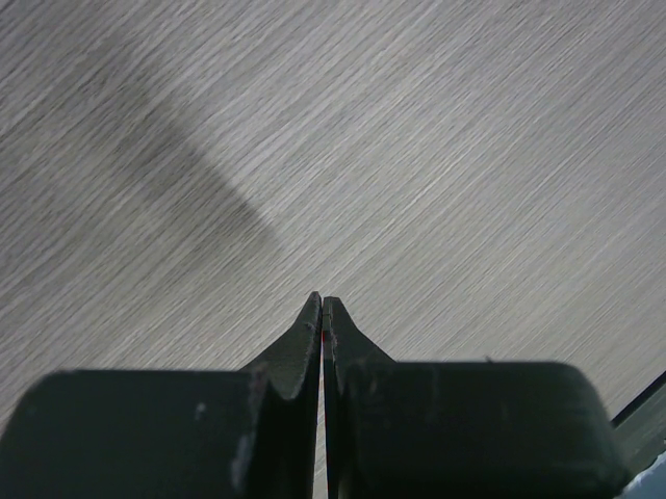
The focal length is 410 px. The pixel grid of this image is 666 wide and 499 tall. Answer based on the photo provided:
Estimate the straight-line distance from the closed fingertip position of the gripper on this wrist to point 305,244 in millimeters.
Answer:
53

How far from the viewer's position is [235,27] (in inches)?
5.95

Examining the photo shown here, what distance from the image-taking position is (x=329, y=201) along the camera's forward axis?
0.630ft

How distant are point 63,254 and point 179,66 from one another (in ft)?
0.281

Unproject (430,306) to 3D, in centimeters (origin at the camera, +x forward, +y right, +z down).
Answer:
(24.1, 5.7, 3.2)

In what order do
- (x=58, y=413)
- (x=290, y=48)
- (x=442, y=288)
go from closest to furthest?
(x=58, y=413) → (x=290, y=48) → (x=442, y=288)

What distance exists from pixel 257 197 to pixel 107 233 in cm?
6.2

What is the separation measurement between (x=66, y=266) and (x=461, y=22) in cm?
19.8

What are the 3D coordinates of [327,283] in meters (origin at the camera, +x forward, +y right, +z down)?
(0.209, -0.003, 0.016)

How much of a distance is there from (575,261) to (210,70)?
0.254 m

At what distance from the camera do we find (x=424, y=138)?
7.76 inches

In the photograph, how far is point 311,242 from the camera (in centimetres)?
19.7

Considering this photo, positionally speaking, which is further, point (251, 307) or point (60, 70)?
point (251, 307)

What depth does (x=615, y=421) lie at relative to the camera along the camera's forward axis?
1.266ft

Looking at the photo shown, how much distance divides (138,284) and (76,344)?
0.124 feet

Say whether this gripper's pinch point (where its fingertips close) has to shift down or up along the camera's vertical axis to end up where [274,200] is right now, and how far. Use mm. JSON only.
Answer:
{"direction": "up", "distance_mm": 41}

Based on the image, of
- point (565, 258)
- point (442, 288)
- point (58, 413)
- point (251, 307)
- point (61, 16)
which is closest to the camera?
point (58, 413)

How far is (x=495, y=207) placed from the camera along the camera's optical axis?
0.755 feet

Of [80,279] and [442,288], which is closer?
[80,279]

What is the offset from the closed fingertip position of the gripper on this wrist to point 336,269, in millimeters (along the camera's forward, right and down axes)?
(59, 5, -9)

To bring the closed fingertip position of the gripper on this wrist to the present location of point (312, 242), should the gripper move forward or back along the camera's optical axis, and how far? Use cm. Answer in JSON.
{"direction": "forward", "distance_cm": 4.8}

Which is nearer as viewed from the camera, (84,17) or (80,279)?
(84,17)

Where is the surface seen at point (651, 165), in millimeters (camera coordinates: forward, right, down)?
(264, 208, -56)

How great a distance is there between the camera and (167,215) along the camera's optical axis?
168 millimetres

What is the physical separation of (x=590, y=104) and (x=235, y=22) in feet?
0.642

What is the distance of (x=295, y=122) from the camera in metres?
0.172

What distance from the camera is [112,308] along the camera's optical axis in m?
0.174
